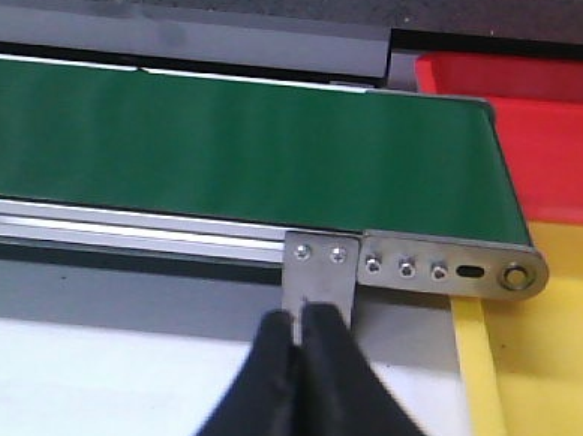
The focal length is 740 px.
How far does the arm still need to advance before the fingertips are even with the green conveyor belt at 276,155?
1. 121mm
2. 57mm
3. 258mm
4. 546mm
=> 3
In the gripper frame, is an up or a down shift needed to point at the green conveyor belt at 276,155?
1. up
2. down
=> 2
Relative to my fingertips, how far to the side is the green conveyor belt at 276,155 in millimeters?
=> 14mm left.
